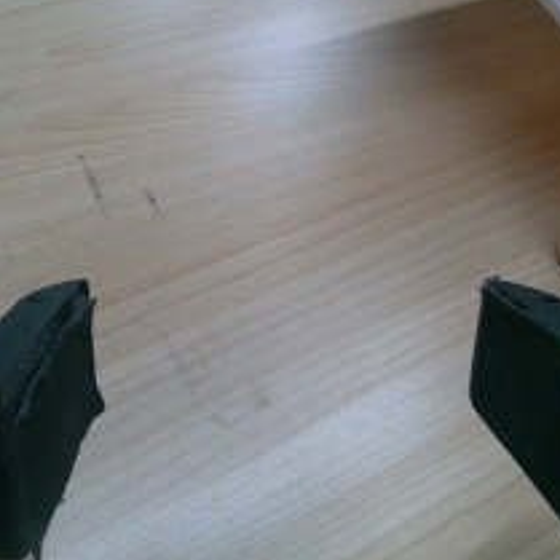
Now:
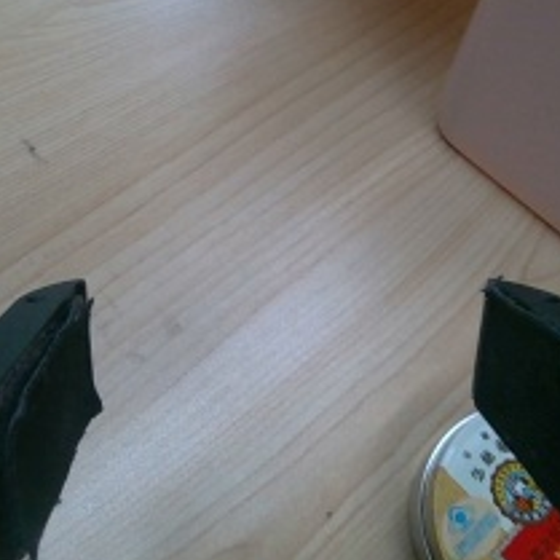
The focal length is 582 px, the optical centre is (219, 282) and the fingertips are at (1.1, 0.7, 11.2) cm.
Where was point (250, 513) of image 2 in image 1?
out of view
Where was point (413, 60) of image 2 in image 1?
[538, 182]
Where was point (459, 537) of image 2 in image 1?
out of view
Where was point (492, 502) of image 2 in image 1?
out of view
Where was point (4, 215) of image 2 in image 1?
[114, 256]
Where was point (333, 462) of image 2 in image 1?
out of view
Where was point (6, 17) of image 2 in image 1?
[150, 79]
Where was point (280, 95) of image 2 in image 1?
[398, 193]
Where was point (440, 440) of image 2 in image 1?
out of view
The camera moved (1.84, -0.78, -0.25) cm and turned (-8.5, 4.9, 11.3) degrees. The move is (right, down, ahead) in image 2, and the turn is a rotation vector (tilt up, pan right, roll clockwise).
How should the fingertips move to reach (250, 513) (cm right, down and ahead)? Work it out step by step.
Same point in image 1: out of view, so can't triangulate
Depth by eye ~ 17.9 cm
Right of the camera = (x - centre x) * depth / focal length = (250 - 219) * 17.9 / 582 = 1.0 cm
Down from the camera = (y - centre y) * depth / focal length = (513 - 282) * 17.9 / 582 = 7.1 cm
From the fingertips = (right, down, depth) - fingertips = (1.0, 7.1, 17.9) - (1.1, 0.7, 11.2) = (-0.1, 6.4, 6.7) cm
If I closed now, would that point be between the fingertips? no
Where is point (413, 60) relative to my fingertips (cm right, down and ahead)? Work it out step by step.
Same point in image 1: (538, 182)
Lens distortion: small
Corrected for the turn = (538, 182) rotated by (8.5, -4.9, -11.3) degrees = (455, 40)
Shift in x = 455 - 413 = 42 px
Pixels from centre = 455 - 219 = 236 px
Depth = (focal length * move right - pixels from centre * move ahead) / shift = (582 * 1.84 - 236 * (-0.25)) / 42 = (1070.88 - (-59)) / 42 = 1129.88 / 42 = 26.9 cm
Right of the camera = (x - centre x) * depth / focal length = (413 - 219) * 26.9 / 582 = 9.0 cm
Down from the camera = (y - centre y) * depth / focal length = (60 - 282) * 26.9 / 582 = -10.3 cm
From the fingertips = (right, down, depth) - fingertips = (9.0, -10.3, 26.9) - (1.1, 0.7, 11.2) = (7.9, -11.0, 15.7) cm
If I closed now, would that point be between the fingertips? no
